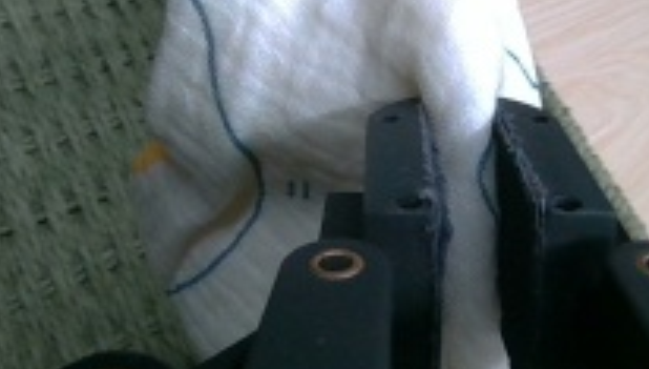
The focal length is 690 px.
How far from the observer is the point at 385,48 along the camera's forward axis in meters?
0.113

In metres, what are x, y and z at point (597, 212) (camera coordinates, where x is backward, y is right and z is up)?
(-0.074, 0.030, -0.003)

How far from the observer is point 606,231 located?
7.4 cm

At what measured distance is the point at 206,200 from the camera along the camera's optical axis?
0.142 meters

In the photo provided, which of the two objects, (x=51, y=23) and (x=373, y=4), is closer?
(x=373, y=4)

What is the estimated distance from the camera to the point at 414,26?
0.107 metres

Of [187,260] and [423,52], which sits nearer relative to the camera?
[423,52]

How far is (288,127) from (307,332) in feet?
0.218

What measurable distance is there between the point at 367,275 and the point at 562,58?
343mm

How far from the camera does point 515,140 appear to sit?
0.090 m

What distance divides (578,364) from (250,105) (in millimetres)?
72

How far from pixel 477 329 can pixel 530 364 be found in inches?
0.54

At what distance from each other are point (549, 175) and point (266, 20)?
0.210 ft

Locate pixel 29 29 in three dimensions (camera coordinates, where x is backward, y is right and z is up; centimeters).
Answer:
(-26.3, -10.9, 5.8)

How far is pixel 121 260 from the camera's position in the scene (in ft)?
0.800

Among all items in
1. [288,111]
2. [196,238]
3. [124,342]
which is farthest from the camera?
[124,342]

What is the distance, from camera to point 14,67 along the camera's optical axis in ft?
0.839

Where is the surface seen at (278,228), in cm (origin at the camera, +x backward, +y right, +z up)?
(-13.4, -0.8, -0.8)

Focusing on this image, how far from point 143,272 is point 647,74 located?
12.61 inches

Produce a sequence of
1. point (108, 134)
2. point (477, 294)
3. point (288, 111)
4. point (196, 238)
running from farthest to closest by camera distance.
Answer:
point (108, 134) → point (196, 238) → point (288, 111) → point (477, 294)

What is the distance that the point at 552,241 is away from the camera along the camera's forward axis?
0.245 feet

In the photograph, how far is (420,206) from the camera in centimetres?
8.0

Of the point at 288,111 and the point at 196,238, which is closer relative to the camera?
the point at 288,111
